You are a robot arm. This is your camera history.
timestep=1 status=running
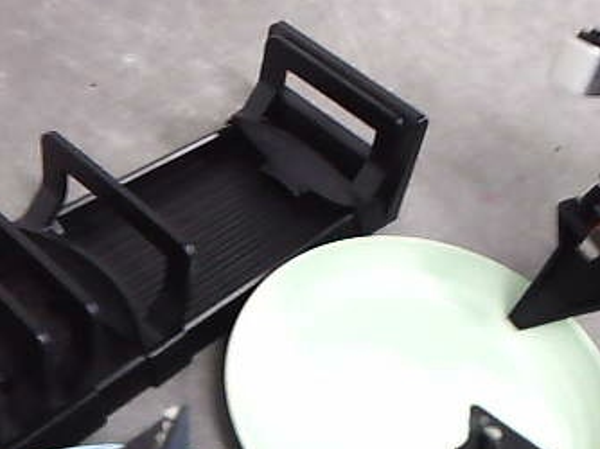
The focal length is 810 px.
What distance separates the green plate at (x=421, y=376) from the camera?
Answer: 42.6 centimetres
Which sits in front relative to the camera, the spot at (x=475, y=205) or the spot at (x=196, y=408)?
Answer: the spot at (x=196, y=408)
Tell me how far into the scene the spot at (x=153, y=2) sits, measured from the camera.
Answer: 63.6 centimetres
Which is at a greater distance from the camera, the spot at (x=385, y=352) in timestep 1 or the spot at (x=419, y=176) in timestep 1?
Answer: the spot at (x=419, y=176) in timestep 1
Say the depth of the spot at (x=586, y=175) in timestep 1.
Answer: 57.3 centimetres
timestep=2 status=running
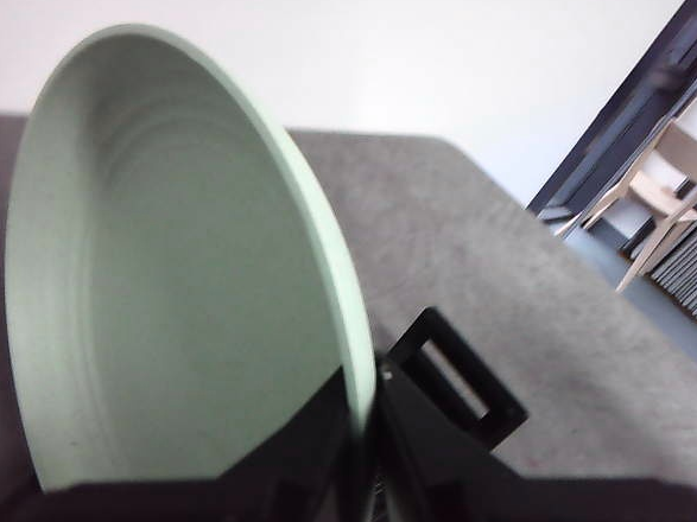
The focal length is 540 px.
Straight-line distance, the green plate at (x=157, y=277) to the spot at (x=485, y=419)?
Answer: 31.0 centimetres
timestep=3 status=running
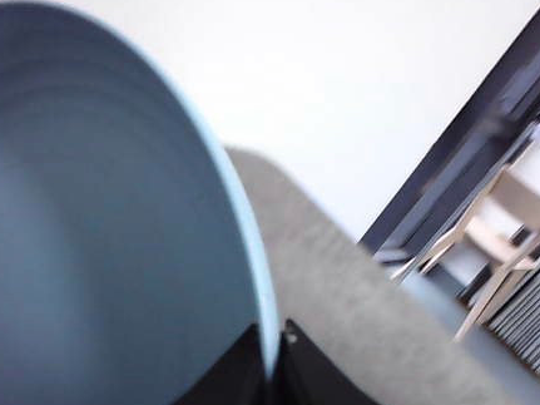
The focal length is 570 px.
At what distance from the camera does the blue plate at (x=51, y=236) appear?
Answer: 18.9 centimetres
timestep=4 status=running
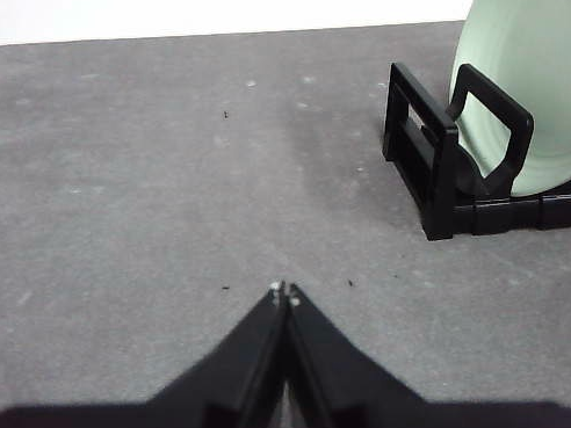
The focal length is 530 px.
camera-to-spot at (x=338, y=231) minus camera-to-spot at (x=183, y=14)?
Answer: -35.4 centimetres
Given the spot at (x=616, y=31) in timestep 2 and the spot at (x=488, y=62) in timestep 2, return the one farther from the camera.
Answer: the spot at (x=616, y=31) in timestep 2
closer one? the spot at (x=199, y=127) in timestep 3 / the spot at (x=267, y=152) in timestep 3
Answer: the spot at (x=199, y=127) in timestep 3
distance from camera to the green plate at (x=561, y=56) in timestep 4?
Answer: 34.9 centimetres
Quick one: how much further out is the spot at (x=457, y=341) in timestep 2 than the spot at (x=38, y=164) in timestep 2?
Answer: 23.0 centimetres
